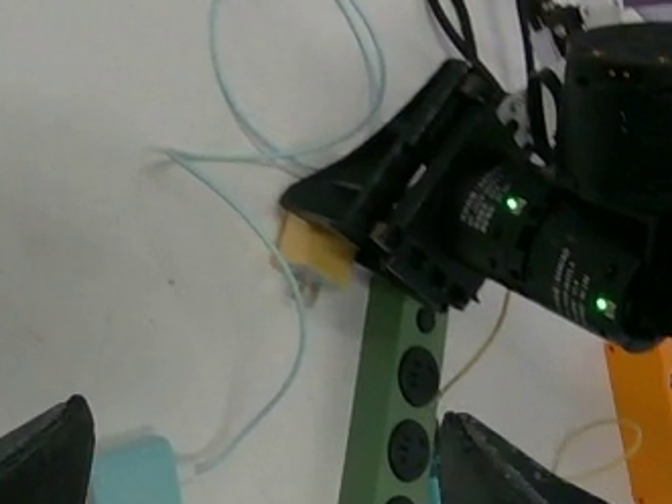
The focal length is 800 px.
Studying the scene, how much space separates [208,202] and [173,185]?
0.022 meters

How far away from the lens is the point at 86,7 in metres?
0.381

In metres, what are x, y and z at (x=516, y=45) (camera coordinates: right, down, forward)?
(0.145, -0.164, 0.665)

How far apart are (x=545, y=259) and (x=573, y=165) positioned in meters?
0.045

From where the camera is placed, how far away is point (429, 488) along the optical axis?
48.3cm

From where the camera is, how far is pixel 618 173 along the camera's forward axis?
0.960ft

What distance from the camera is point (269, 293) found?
43.7 centimetres

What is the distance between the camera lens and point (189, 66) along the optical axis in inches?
16.57

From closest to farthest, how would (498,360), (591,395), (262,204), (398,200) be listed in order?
(398,200), (262,204), (498,360), (591,395)

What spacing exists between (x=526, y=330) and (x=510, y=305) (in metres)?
0.028

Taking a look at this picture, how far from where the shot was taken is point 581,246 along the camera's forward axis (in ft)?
1.046

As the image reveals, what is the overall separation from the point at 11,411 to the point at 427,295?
0.204m

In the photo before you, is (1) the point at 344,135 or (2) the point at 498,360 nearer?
(1) the point at 344,135

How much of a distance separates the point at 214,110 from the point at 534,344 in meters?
0.331

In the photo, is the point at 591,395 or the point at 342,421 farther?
the point at 591,395

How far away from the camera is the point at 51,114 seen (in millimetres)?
360

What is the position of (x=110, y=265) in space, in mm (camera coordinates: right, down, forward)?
(-106, 6, 369)

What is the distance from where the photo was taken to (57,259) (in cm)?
35.1

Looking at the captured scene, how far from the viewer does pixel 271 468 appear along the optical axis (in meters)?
0.420

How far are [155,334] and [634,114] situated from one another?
0.231 m

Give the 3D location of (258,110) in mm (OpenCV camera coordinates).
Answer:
(-43, -78, 451)

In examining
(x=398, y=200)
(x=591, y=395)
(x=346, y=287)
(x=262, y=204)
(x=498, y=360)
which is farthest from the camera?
(x=591, y=395)

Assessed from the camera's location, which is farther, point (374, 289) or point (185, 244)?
point (374, 289)
